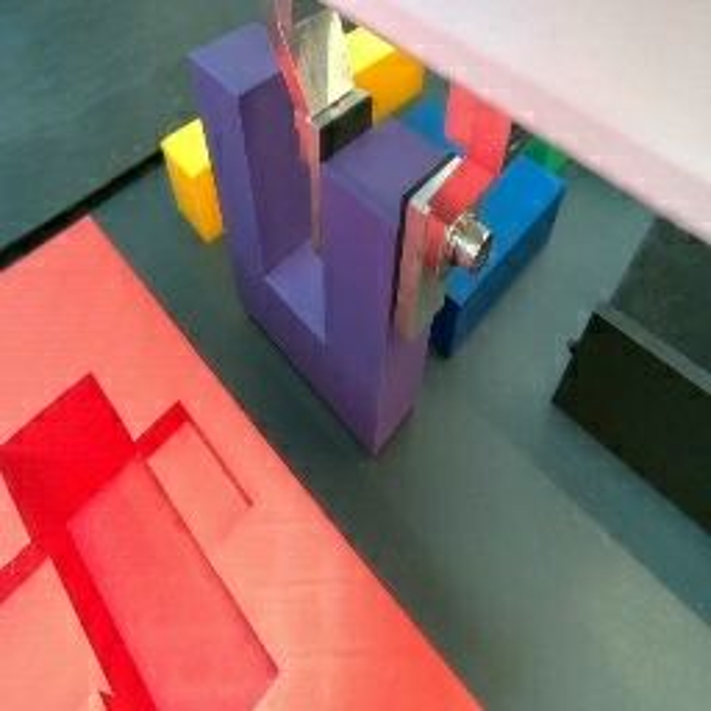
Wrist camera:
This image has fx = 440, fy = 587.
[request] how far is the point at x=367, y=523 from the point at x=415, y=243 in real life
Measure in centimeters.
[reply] 10.1
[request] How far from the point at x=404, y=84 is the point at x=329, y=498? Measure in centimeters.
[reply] 24.9
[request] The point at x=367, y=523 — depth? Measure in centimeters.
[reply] 18.3
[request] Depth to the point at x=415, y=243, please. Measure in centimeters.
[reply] 11.7
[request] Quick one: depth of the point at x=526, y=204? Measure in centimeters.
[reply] 23.2
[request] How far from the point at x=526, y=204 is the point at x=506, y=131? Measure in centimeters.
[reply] 14.8
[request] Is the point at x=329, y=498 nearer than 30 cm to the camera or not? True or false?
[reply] true
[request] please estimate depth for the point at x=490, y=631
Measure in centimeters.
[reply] 16.2
